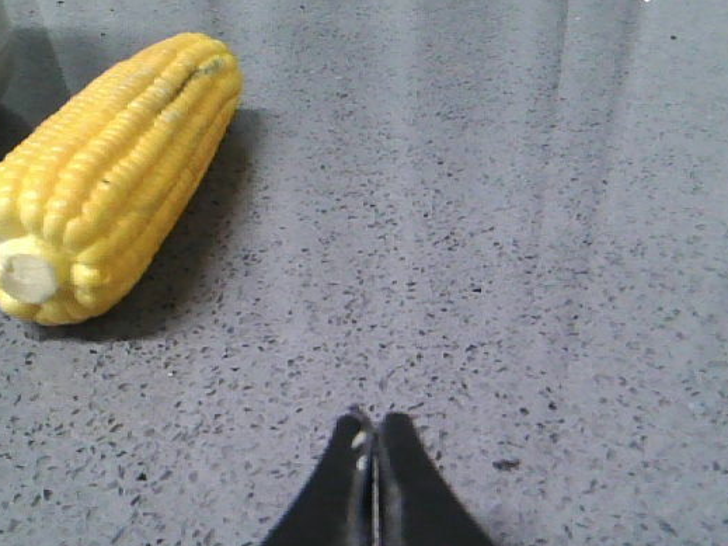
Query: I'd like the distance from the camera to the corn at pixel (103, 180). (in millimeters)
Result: 186 millimeters
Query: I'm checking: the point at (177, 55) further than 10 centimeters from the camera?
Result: yes
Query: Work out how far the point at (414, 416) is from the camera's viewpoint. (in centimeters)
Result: 17.2 centimeters
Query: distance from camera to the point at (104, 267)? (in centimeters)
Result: 18.1 centimeters
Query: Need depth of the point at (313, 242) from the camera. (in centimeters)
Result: 23.5 centimeters
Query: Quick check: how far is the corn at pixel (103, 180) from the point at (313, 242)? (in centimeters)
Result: 7.3 centimeters
